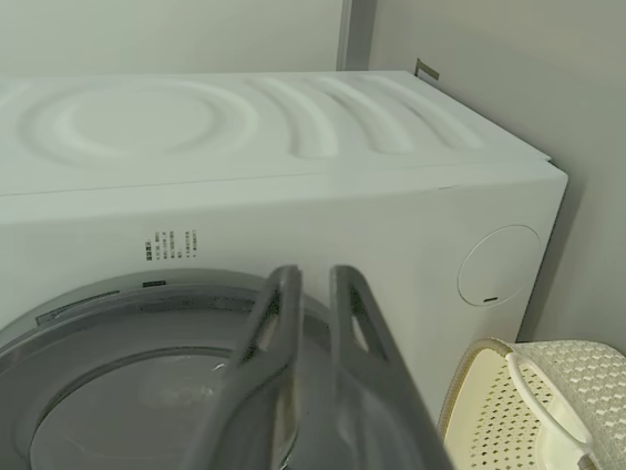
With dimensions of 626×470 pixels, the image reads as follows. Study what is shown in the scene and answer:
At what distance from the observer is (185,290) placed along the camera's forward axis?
466 millimetres

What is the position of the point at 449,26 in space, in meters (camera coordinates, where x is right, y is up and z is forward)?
(0.199, 0.305, 0.820)

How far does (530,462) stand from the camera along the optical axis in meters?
0.642

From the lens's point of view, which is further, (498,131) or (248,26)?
(248,26)

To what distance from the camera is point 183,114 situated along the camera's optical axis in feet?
2.230

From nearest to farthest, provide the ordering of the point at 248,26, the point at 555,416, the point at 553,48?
the point at 555,416 < the point at 553,48 < the point at 248,26

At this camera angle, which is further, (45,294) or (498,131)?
(498,131)

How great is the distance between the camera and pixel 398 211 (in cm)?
52.1

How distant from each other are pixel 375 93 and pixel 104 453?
23.92 inches

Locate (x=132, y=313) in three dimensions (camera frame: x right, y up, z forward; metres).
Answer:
(-0.155, -0.067, 0.453)

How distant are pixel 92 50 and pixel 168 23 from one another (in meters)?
0.131

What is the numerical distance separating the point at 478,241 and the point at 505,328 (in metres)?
0.142

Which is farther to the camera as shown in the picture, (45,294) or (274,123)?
(274,123)

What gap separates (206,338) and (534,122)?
1.484 feet

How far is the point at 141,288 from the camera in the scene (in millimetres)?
465

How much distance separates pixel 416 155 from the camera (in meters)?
0.605

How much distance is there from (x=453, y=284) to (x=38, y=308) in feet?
1.350

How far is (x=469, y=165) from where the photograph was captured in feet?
1.936

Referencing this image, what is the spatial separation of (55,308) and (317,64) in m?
0.724

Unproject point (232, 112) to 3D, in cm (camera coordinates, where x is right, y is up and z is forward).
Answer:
(-10.4, 15.6, 70.0)

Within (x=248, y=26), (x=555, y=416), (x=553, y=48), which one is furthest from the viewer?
(x=248, y=26)

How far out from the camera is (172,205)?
46.2 centimetres

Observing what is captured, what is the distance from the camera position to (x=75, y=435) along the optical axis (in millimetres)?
552
